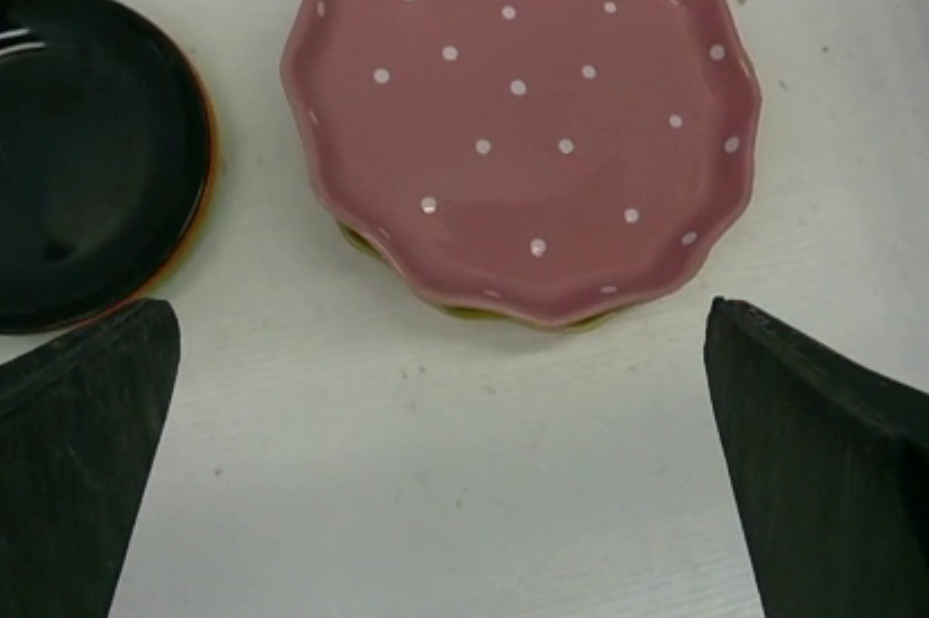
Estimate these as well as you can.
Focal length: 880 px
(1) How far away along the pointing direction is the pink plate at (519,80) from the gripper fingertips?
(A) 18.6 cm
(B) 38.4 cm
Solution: (A)
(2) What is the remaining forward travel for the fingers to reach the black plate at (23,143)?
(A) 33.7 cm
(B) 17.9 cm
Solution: (B)
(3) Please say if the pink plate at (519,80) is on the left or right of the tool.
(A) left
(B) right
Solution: (B)
